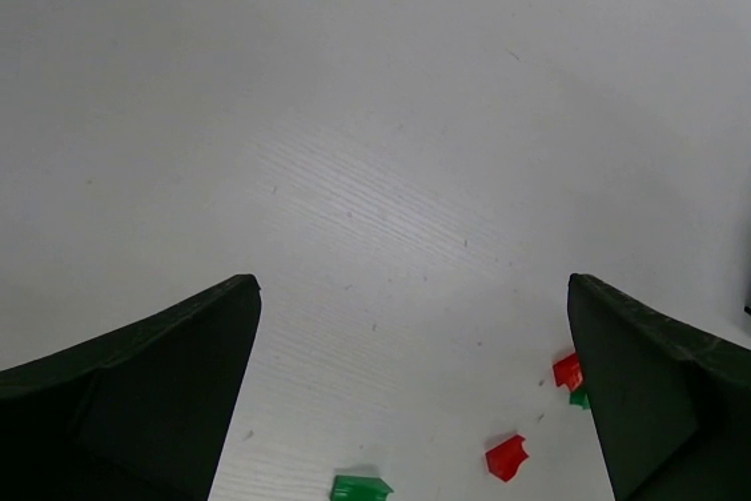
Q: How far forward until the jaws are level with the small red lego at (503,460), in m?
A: 0.025 m.
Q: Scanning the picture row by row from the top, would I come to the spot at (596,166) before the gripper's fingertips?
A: Yes.
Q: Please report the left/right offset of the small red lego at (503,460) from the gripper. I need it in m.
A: Right: 0.060 m.
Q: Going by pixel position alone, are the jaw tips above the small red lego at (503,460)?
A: Yes.
